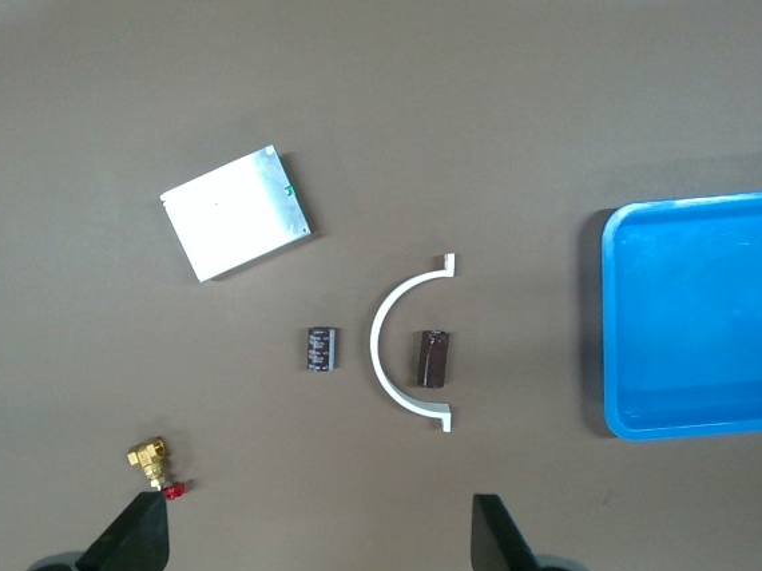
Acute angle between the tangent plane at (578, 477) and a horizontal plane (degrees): 0
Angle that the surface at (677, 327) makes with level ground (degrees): 1
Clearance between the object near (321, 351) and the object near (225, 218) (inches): 4
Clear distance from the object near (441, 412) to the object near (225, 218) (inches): 4
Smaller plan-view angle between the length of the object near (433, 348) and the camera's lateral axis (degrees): 87
